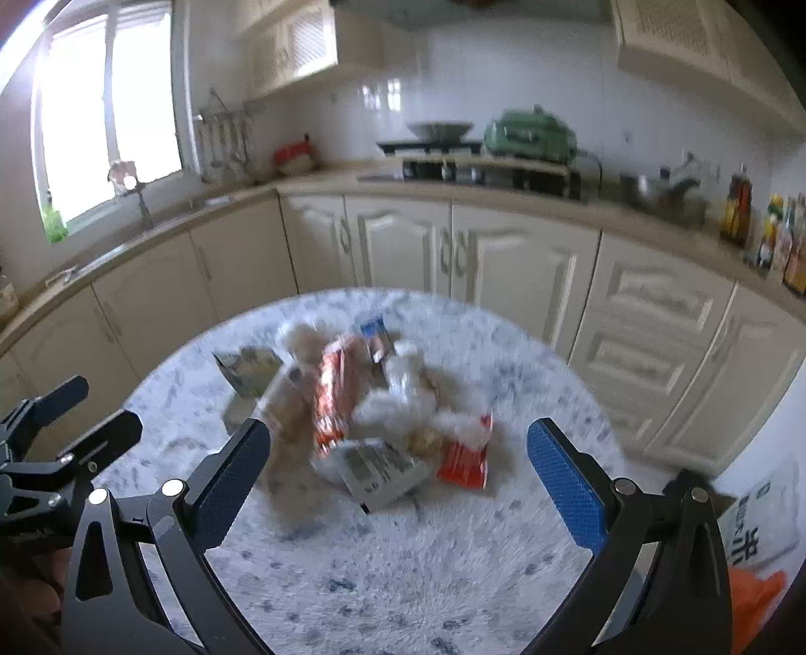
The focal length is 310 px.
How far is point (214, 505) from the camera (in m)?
0.065
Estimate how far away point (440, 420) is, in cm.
23.2
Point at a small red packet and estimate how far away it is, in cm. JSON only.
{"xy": [463, 467], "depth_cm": 21.6}
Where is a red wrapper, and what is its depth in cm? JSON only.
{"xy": [334, 399], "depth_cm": 25.2}
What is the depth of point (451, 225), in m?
0.808
